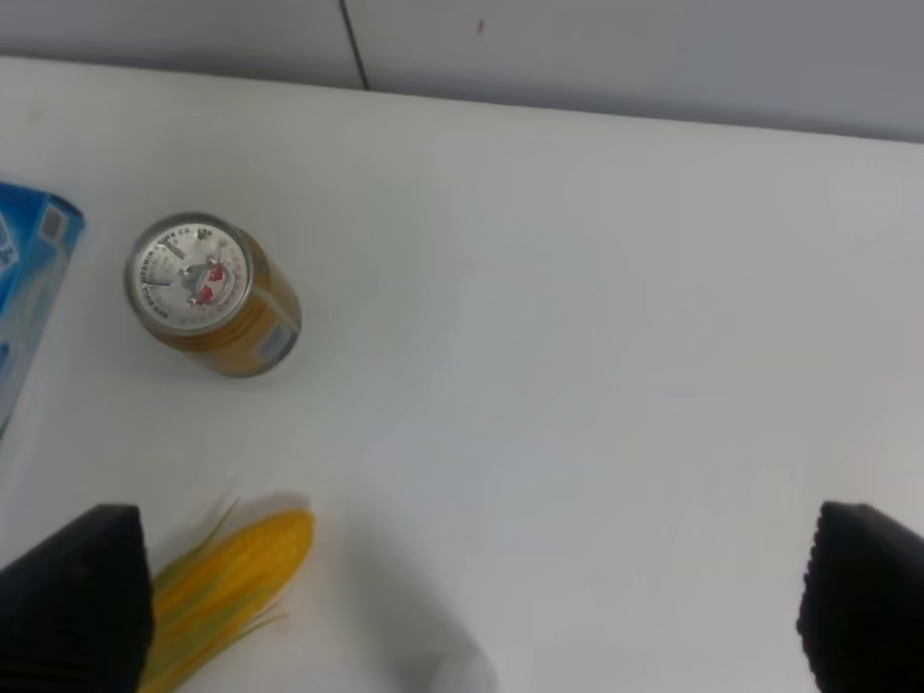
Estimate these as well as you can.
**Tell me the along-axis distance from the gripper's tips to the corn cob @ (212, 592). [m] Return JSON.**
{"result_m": 0.250}

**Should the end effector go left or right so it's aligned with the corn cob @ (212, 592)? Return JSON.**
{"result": "left"}

